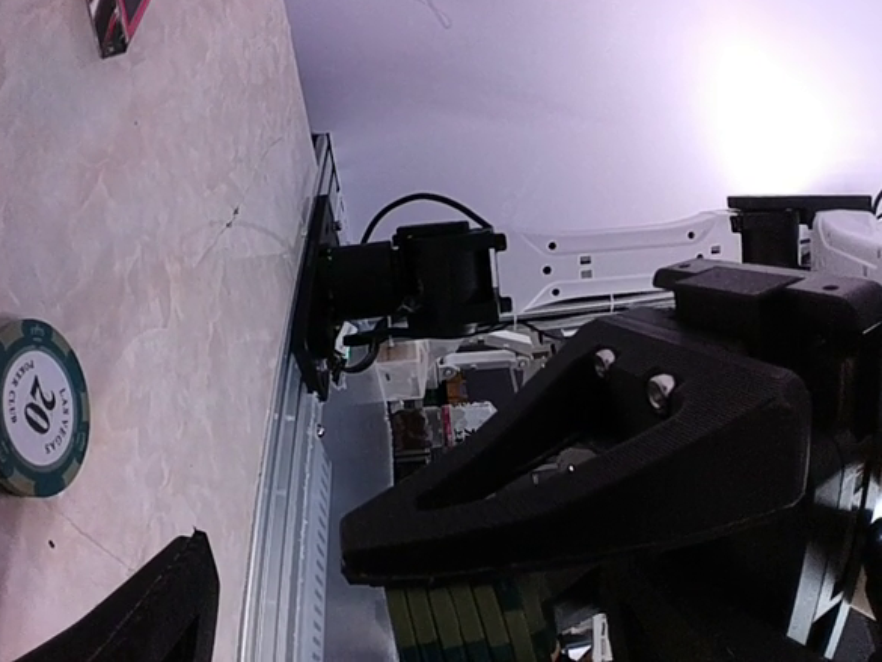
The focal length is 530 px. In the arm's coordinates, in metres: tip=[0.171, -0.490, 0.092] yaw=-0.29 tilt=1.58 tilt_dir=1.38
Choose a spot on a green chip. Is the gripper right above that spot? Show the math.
Green chip: at (29, 389)
Where the gripper would land: (56, 562)
Gap right in the picture ≈ -0.041 m
Gap up in the picture ≈ 0.012 m
Picture right, in the arm's axes = (cos(yaw), sin(yaw)) = (cos(-0.29), sin(-0.29)) = (0.958, -0.286)
Picture up, in the arm's axes = (-sin(yaw), cos(yaw)) = (0.286, 0.958)
Move = gap right × picture right + gap up × picture up = -0.041 × (0.958, -0.286) + 0.012 × (0.286, 0.958) = (-0.036, 0.023) m
Goal = tip + move = (0.171, -0.490) + (-0.036, 0.023) = (0.135, -0.467) m
Length of the move = √((-0.036)² + 0.023²) = 0.043 m
Lined up (within 0.02 m)? 0.043 ≥ 0.02, so no
